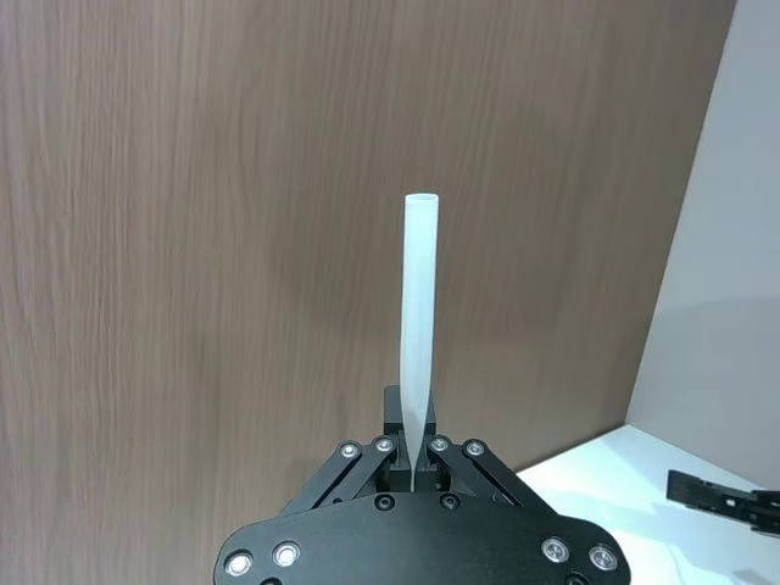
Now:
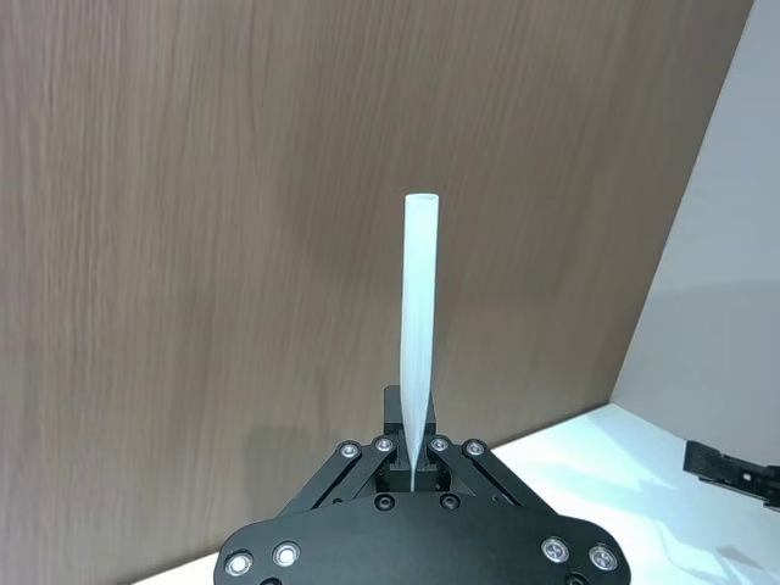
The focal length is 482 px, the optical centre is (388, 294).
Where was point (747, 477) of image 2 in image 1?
[731, 502]
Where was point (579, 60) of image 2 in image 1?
[556, 106]
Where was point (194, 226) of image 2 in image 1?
[199, 298]
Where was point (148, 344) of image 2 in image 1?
[163, 406]
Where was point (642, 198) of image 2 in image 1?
[636, 223]
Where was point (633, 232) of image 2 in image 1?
[630, 256]
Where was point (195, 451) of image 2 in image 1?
[211, 499]
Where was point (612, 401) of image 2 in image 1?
[627, 422]
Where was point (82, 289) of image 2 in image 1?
[103, 363]
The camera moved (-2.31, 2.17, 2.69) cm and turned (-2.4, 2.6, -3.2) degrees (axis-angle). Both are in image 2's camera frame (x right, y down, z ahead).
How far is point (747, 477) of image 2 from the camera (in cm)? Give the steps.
Same point in image 1: (731, 502)
Lens distortion: small
With the camera's turn undone = (731, 502) rotated by (2.4, -2.6, 3.2) degrees = (683, 490)
Disparity in x = 683 - 747 = -64 px
Pixels from centre = 683 - 388 = 295 px
Depth = (focal length * move right - pixels from centre * move ahead) / disparity = (482 * (-2.31) - 295 * 2.69) / (-64) = (-1113.42 - 793.55) / (-64) = -1906.97 / (-64) = 29.8 cm
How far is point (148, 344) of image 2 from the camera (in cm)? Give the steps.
Same point in image 1: (163, 406)
Lens distortion: small
With the camera's turn undone = (163, 406) rotated by (2.4, -2.6, 3.2) degrees = (132, 374)
Disparity in y = 374 - 344 = 30 px
Pixels from centre = 374 - 294 = 80 px
Depth = (focal length * move down - pixels from centre * move ahead) / disparity = (482 * 2.17 - 80 * 2.69) / 30 = (1045.94 - 215.2) / 30 = 830.74 / 30 = 27.7 cm
